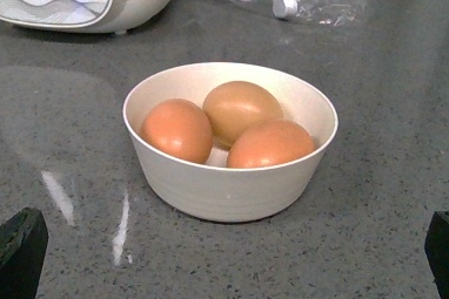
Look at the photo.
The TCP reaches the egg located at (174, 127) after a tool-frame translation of 17 mm left, 64 mm down and 146 mm forward.
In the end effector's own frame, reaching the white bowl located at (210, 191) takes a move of 2 mm right, 75 mm down and 104 mm forward.
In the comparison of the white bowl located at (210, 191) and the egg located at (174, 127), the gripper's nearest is the white bowl.
